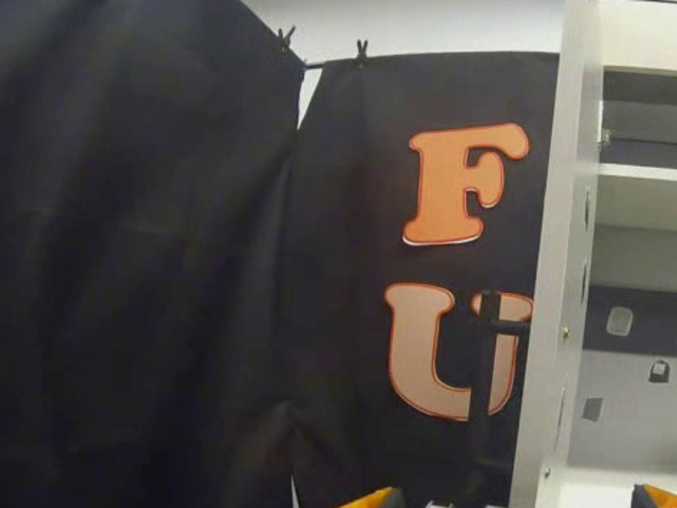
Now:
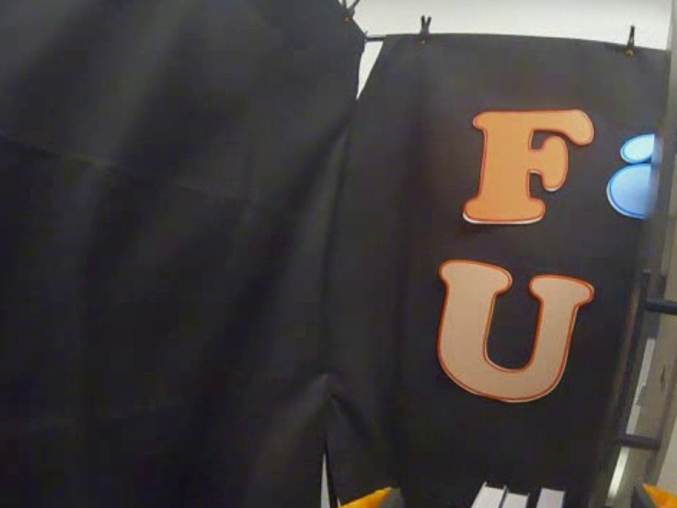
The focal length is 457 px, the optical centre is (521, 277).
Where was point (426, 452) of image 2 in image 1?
[390, 472]
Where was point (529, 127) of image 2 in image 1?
[465, 144]
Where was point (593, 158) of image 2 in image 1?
[528, 171]
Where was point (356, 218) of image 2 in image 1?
[302, 247]
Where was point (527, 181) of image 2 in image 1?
[464, 199]
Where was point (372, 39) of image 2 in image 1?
[311, 67]
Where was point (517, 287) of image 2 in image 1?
[459, 306]
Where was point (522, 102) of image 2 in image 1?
[457, 120]
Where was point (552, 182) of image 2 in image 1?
[489, 199]
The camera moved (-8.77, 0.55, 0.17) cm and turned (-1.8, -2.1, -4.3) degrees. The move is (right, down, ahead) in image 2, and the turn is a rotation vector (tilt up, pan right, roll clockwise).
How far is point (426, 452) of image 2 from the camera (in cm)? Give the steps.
In image 1: (390, 472)
Lens distortion: too large to triangulate
Depth by eye ≈ 93.8 cm
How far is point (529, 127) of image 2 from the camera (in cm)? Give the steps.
In image 1: (465, 144)
Lens distortion: too large to triangulate
Depth by eye ≈ 100.5 cm
